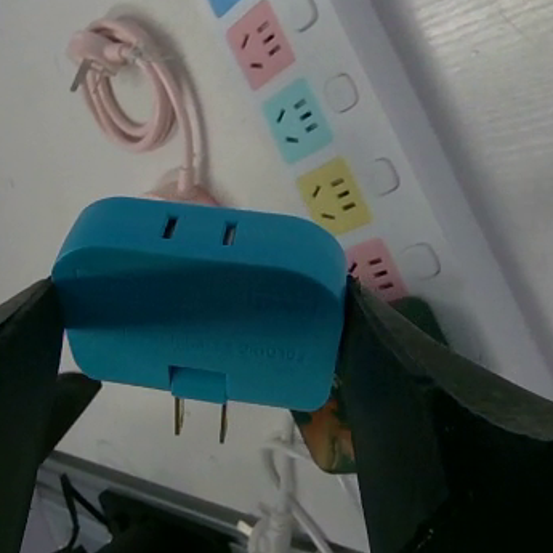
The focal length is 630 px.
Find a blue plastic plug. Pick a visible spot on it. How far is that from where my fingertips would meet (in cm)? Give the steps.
Where the fingertips would meet: pixel (200, 294), depth: about 14.9 cm
Blue plastic plug: pixel (204, 303), depth: about 13.4 cm
Ahead = object depth - fingertip depth = 13.4 - 14.9 = -1.5 cm
Right of the fingertips: about 0.1 cm
Down from the fingertips: about 0.0 cm
Total distance = sqrt(ahead^2 + right^2 + down^2) = sqrt((-1.5)^2 + 0.1^2 + 0.0^2) = 1.5 cm
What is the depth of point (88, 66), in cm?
41.9
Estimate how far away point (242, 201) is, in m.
0.394
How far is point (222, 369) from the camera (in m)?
0.147
